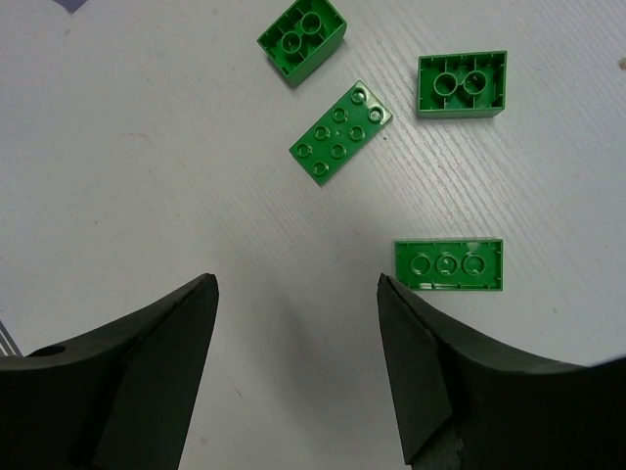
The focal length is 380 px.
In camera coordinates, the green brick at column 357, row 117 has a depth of 24.0 centimeters.
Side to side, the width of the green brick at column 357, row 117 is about 3.2 centimeters.
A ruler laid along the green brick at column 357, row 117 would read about 6.3 centimeters.
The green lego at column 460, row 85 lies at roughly 21.7 centimeters from the camera.
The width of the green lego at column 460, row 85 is 4.7 centimeters.
